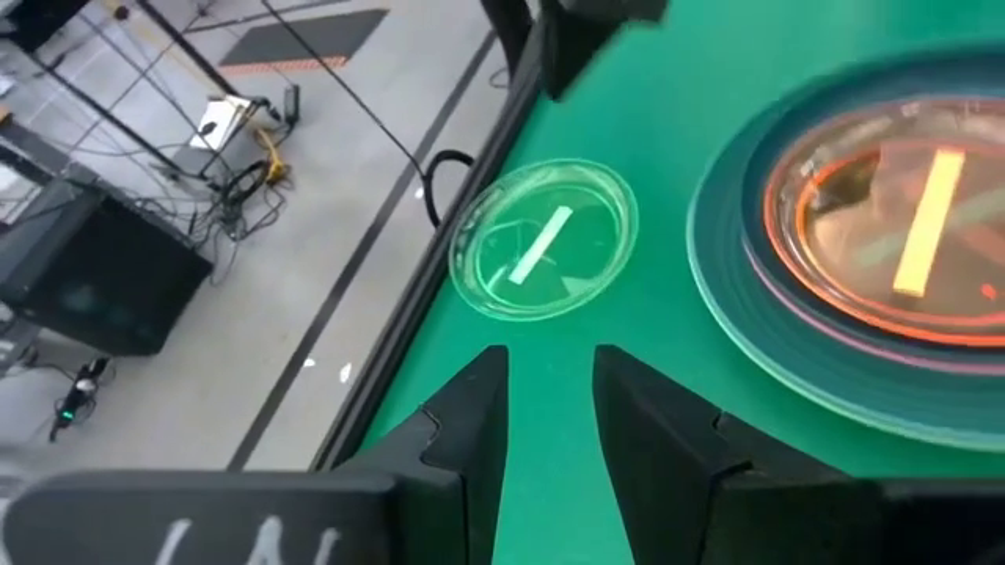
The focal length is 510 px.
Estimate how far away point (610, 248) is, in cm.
38.3
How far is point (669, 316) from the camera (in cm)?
33.7
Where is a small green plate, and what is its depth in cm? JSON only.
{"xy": [542, 242], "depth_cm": 41.2}
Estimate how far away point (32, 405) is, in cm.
219.4
